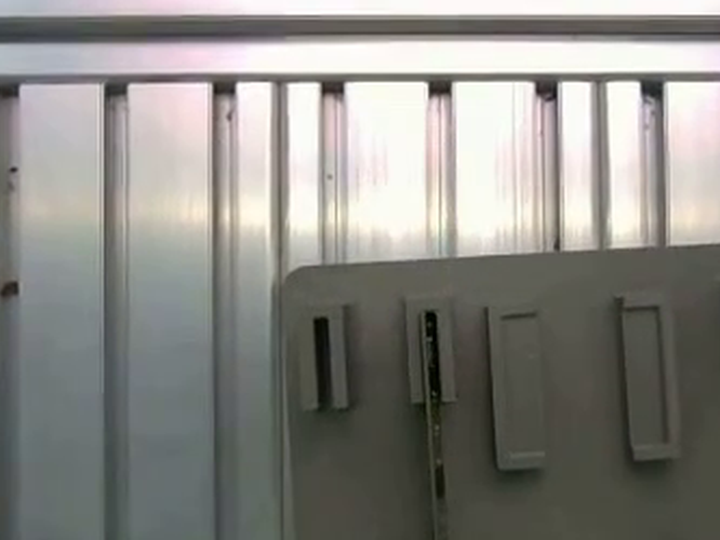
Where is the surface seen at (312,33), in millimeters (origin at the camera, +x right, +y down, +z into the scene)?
(-17, -89, 330)

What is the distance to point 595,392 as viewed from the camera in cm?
29.9

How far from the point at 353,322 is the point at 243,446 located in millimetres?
61

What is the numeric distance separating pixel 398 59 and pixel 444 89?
2.0 cm

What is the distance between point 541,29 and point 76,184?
7.19 inches

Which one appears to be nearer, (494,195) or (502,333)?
(502,333)

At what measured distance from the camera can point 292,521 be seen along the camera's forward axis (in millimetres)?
312

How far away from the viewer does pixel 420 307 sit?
294mm

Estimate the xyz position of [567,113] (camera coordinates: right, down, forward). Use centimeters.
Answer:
(7.8, -5.9, 31.6)

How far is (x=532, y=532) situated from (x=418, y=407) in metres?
0.061

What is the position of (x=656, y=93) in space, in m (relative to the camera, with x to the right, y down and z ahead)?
(0.112, -0.067, 0.317)

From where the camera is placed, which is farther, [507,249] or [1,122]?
[1,122]

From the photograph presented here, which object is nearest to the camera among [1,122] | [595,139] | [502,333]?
[502,333]

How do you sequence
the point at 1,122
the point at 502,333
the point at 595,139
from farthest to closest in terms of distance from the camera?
the point at 1,122
the point at 595,139
the point at 502,333

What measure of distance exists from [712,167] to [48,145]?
9.72 inches

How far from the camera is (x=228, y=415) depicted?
318 mm

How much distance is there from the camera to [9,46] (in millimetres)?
332

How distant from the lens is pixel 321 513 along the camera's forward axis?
305 mm

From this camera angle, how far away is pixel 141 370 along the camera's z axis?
322mm

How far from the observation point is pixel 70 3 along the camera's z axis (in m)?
0.330

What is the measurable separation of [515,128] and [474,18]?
44mm

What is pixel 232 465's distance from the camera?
31.7cm
